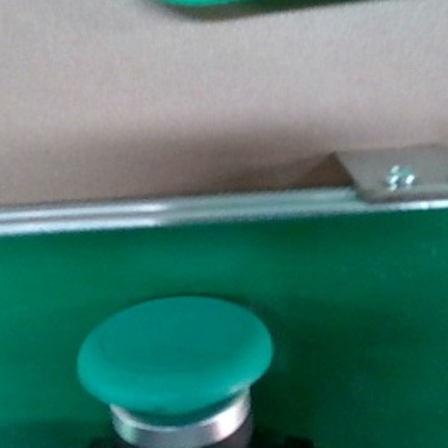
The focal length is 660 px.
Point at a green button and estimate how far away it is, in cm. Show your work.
Location: (178, 355)
Edges: (79, 356), (271, 356)
Apparent size = 271 - 79 = 192 px
True size ~ 3.9 cm
Distance from the camera = focal length * true size / apparent size = 660 * 3.9 / 192 = 13.4 cm
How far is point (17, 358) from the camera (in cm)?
15.5
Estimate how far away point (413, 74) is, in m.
0.201
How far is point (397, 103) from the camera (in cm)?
20.3
